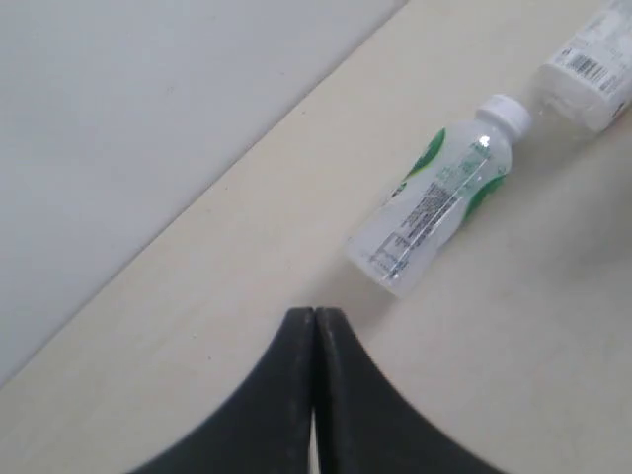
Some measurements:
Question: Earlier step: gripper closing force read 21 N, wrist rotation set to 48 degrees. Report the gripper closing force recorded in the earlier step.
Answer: 21 N

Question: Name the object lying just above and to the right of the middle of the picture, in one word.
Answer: Bottle

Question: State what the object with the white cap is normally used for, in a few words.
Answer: Holding a drink or other liquid

Question: Pick the nearer of the point at <370, 43> and the point at <435, 194>.
Answer: The point at <435, 194>.

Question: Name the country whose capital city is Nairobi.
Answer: Kenya

Question: Depth estimate for the point at <330, 123>, please. I need it in millimetres.
Answer: 485 millimetres.

Question: Depth reading at the point at <459, 19>, in millimetres?
Answer: 463 millimetres.

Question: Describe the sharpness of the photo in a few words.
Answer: Soft and slightly blurry

